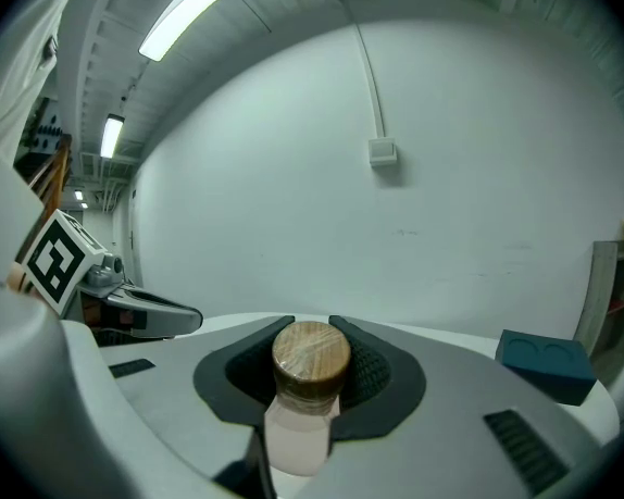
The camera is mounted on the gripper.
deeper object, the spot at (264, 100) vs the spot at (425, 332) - the spot at (264, 100)
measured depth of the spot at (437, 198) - 0.431 metres
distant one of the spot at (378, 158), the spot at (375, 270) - the spot at (375, 270)
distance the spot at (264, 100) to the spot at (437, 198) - 0.937 metres
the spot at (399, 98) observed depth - 0.424 metres
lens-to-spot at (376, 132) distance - 0.480 metres
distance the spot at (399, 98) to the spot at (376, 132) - 0.177 metres
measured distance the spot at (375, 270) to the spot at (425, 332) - 0.281 metres
